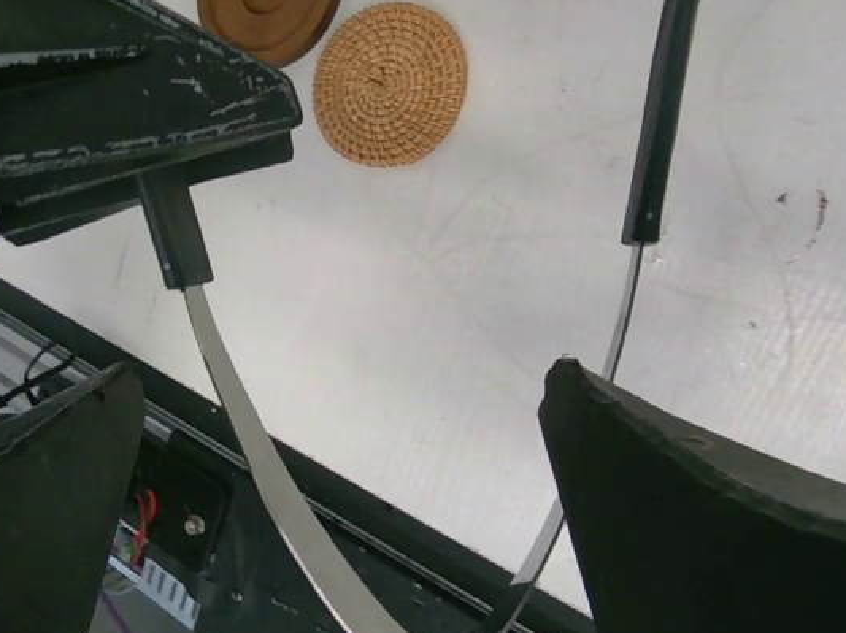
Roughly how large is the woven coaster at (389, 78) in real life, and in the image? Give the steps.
True size ≈ 9.6 cm
Edges: (389, 3), (389, 165)
Apparent size = 165 - 3 = 162 px
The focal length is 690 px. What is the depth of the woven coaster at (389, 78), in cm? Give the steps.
Distance = focal length · true size / apparent size = 690 · 9.6 / 162 = 40.9 cm
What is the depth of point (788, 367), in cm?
31.7
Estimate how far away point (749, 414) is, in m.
0.325
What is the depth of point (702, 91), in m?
0.332
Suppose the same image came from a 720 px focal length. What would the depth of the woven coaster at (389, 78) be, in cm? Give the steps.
Distance = focal length · true size / apparent size = 720 · 9.6 / 162 = 42.7 cm
